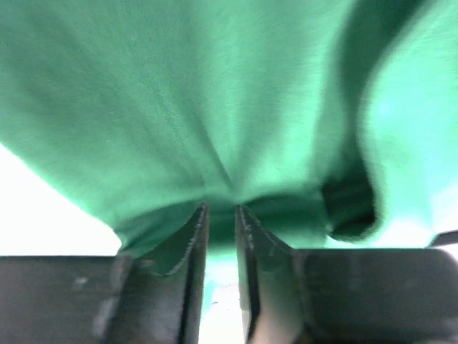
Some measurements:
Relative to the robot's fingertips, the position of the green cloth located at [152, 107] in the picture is higher.
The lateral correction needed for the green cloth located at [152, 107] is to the left.
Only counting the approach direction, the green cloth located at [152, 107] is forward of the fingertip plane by 0.4 in.
